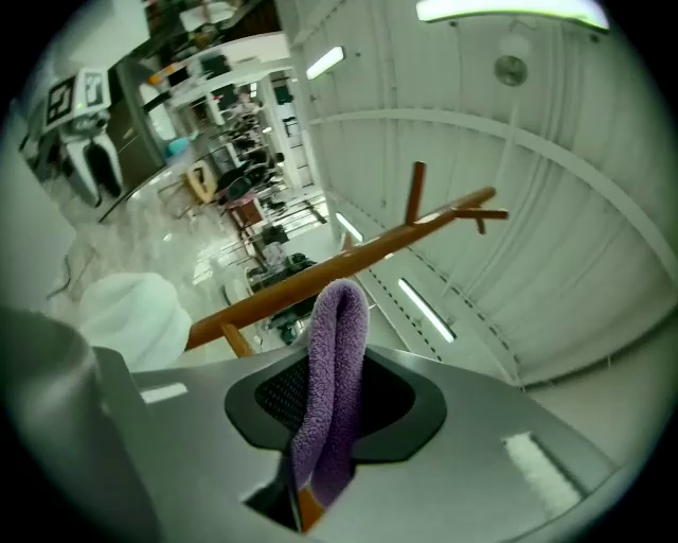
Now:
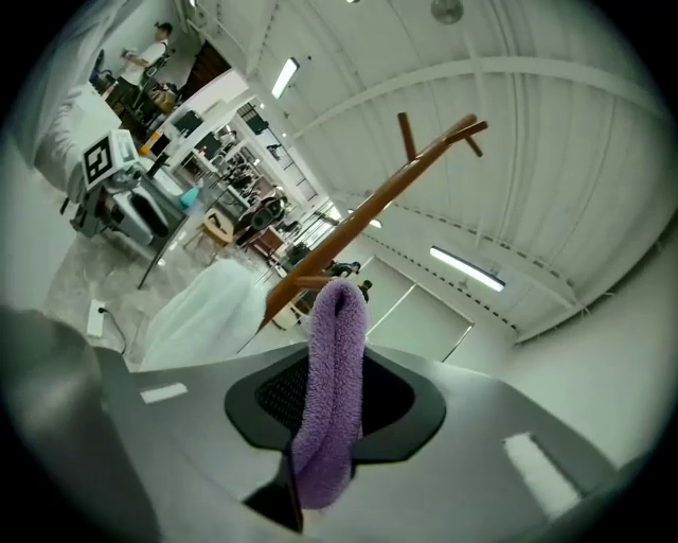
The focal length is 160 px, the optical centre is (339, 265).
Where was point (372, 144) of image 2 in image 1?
[383, 161]
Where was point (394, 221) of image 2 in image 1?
hidden
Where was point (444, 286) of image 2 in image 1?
[400, 316]
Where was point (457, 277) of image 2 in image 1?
[414, 312]
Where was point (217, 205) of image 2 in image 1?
[209, 158]
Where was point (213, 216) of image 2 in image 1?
[199, 170]
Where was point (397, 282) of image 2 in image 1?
hidden
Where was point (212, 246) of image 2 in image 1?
[188, 199]
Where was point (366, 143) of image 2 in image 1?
[377, 157]
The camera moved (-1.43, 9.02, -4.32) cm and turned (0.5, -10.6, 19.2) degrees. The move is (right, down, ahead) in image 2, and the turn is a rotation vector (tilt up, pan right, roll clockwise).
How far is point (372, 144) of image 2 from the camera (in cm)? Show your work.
In image 1: (383, 161)
Lens distortion: too large to triangulate
Depth by eye ≈ 201.5 cm
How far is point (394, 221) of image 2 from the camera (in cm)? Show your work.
In image 1: hidden, so can't triangulate
Depth by eye ≈ 323.2 cm
